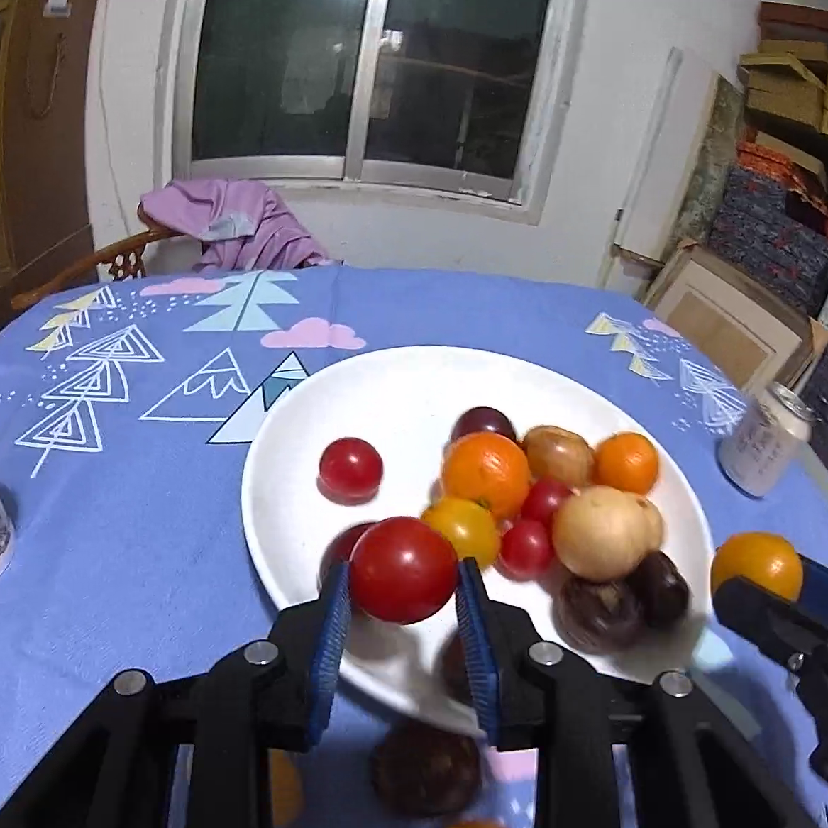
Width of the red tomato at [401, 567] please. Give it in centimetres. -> roughly 2.9 cm
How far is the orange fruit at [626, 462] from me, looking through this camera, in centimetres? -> roughly 22.3 cm
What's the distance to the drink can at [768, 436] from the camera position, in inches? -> roughly 10.2 in
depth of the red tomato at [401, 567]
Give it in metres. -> roughly 0.109 m
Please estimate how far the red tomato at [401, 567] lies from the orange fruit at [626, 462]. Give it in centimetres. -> roughly 17.3 cm
